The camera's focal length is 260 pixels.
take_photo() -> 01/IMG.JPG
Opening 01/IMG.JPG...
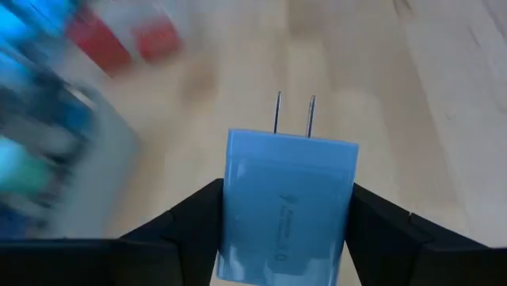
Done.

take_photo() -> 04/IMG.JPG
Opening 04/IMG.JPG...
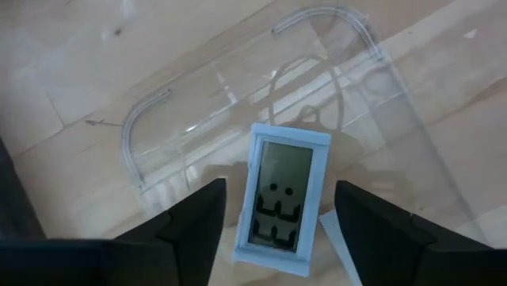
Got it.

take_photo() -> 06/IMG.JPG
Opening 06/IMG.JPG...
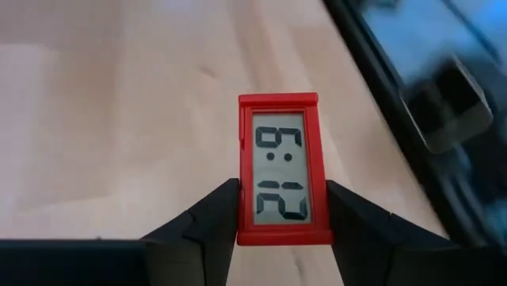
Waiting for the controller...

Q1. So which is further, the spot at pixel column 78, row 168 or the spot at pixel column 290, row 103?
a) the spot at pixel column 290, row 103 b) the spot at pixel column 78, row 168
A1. b

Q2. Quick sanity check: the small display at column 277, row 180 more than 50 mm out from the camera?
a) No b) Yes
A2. b

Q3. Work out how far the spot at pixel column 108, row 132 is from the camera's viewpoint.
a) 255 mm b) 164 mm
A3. b

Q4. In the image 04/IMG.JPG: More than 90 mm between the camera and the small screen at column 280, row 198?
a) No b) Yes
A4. b

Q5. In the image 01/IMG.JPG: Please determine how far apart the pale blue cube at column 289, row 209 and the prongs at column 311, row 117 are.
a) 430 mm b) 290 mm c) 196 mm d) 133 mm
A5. c

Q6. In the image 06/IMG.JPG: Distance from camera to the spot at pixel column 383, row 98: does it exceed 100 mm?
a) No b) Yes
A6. b

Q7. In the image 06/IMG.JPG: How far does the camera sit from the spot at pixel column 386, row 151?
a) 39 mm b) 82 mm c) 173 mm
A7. c

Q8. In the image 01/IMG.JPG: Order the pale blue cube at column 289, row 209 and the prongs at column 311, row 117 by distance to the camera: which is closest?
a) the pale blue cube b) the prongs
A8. a

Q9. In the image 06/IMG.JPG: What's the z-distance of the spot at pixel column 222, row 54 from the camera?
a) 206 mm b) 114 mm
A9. a

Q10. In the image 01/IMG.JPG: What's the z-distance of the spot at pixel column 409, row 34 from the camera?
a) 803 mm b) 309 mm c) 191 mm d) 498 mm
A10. b

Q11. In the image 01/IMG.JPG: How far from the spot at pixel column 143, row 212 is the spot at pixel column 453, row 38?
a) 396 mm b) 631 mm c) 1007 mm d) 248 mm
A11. a

